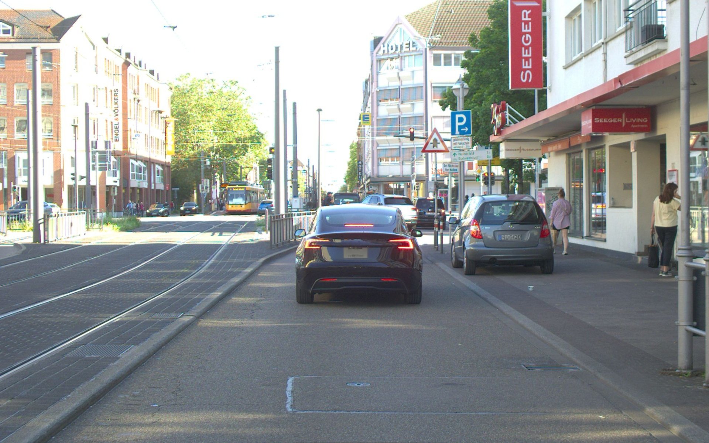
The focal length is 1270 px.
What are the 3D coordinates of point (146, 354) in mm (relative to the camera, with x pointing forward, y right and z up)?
(11777, -1920, -1274)

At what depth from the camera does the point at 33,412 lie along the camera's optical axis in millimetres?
8589

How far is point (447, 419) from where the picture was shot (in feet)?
29.2

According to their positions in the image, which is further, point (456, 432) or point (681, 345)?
point (681, 345)

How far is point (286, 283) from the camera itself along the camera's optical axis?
75.9 feet

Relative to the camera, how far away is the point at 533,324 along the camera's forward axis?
611 inches

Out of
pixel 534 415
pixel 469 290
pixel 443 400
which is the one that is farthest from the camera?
pixel 469 290

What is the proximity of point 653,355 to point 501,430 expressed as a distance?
4.19m

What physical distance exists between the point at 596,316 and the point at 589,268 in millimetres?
10394

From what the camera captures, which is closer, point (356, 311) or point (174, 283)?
point (356, 311)

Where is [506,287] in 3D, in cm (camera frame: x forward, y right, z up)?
(2189, 267, -120)

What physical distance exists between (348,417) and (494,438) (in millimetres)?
1191

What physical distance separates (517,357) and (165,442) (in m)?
5.18

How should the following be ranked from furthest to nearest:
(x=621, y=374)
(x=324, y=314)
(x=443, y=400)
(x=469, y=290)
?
1. (x=469, y=290)
2. (x=324, y=314)
3. (x=621, y=374)
4. (x=443, y=400)

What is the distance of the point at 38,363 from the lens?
1154 centimetres

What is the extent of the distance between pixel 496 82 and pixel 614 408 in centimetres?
5241

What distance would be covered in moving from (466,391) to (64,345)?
464cm

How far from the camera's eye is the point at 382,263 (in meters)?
17.4

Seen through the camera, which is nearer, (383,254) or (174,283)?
(383,254)

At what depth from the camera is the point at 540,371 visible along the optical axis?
1144 centimetres

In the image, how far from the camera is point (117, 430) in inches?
328

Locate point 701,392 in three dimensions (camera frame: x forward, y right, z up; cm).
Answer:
(999, 276, -137)

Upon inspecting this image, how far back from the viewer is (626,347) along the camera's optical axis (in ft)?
42.7
